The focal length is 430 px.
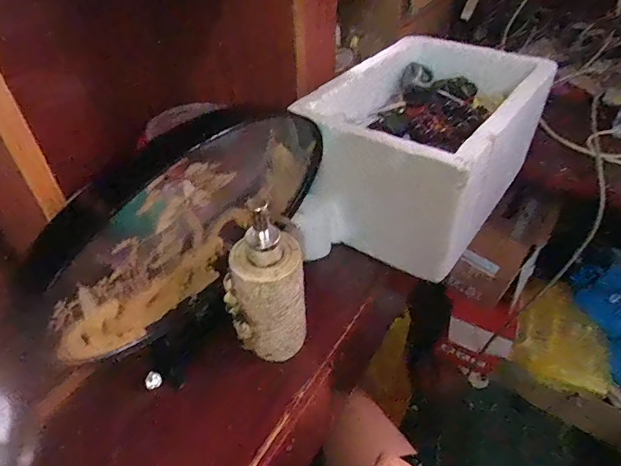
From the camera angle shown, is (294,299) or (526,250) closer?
(294,299)

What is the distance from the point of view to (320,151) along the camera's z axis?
1.670 ft

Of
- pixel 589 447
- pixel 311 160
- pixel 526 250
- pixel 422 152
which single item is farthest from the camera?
pixel 589 447

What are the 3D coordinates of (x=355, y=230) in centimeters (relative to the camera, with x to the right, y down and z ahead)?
(5.7, -0.3, 55.1)

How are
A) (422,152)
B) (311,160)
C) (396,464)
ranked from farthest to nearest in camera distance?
1. (311,160)
2. (422,152)
3. (396,464)

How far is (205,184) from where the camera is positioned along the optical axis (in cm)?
39.1

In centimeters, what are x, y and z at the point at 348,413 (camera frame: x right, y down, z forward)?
(6.0, 29.0, 69.0)

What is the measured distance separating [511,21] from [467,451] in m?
1.04

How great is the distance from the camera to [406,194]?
474mm

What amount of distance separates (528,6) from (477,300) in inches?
23.75

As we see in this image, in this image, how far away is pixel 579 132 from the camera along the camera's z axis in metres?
0.72

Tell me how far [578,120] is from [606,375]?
1.952ft

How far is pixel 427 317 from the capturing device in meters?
1.03

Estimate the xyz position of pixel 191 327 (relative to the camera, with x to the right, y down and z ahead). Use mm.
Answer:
(-131, 105, 473)

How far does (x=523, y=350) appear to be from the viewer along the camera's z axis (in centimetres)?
96.8

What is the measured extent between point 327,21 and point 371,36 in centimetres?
19.6

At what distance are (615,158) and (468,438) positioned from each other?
0.78 m

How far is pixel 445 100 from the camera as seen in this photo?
62.3cm

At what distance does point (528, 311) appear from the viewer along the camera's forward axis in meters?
0.94

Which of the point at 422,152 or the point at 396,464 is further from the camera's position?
the point at 422,152

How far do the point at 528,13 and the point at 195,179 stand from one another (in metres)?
0.79

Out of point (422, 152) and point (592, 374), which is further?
point (592, 374)

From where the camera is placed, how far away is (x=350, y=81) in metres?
0.57
